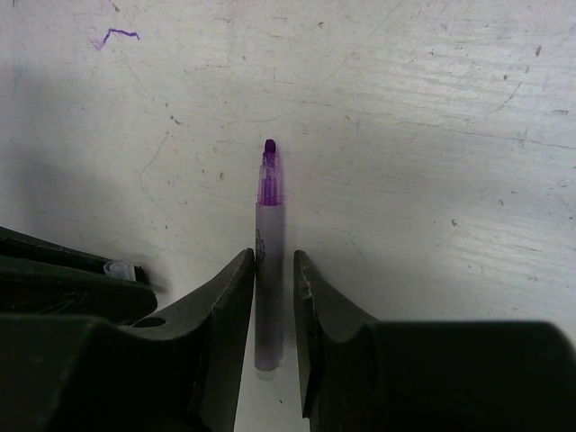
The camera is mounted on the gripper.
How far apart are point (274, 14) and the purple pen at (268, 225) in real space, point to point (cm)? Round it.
approx 8 cm
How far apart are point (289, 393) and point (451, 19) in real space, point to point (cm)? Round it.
approx 17 cm
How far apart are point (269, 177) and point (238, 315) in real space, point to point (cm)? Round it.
approx 6 cm
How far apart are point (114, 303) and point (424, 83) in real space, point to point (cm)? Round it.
approx 15 cm
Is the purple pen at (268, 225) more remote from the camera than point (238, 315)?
Yes
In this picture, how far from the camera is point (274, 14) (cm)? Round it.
Roughly 13 cm from the viewpoint.
